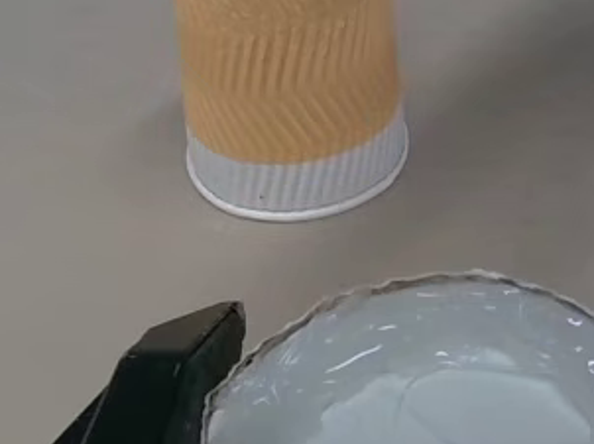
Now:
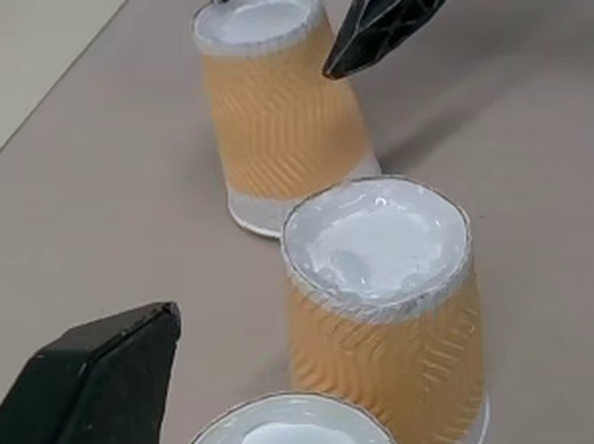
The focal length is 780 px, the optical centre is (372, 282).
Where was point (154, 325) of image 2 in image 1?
on the gripper
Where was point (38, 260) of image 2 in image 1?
out of view
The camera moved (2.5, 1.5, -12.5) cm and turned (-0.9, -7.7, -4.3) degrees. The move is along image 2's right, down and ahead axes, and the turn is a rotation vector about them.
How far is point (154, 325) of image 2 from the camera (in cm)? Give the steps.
In image 1: it moves with the camera, so can't triangulate
Depth ~ 9.6 cm
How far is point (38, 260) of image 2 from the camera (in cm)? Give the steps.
In image 1: out of view, so can't triangulate
Depth ~ 33.8 cm
